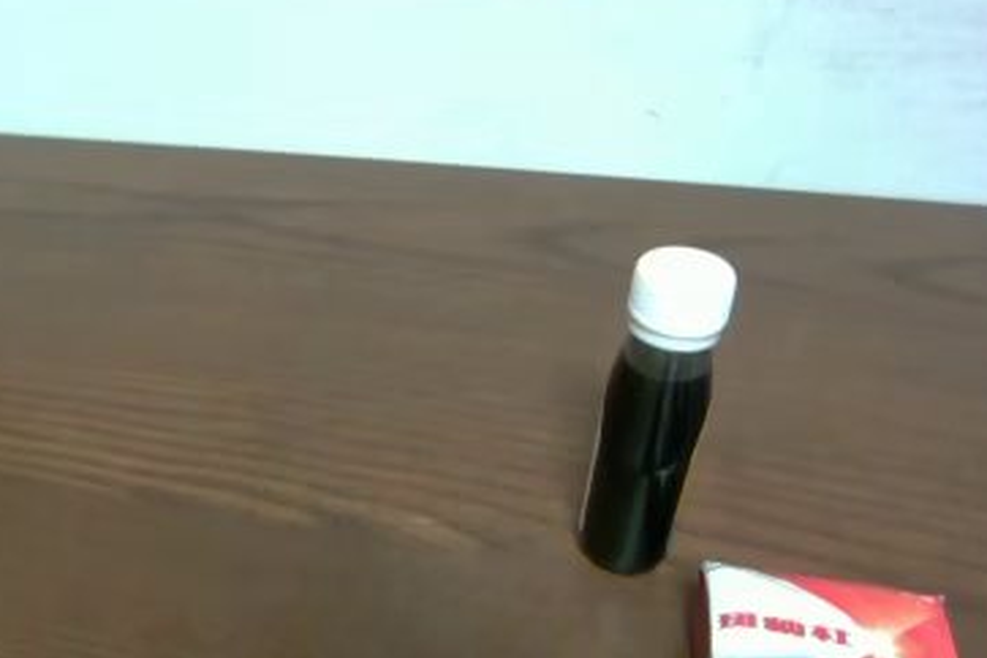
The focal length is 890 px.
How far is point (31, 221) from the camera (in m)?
0.543
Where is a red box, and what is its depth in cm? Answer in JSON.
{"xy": [792, 629], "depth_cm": 25.7}
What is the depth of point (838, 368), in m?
0.413
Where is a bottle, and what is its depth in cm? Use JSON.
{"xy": [683, 278], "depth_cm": 25.3}
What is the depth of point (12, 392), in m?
0.406
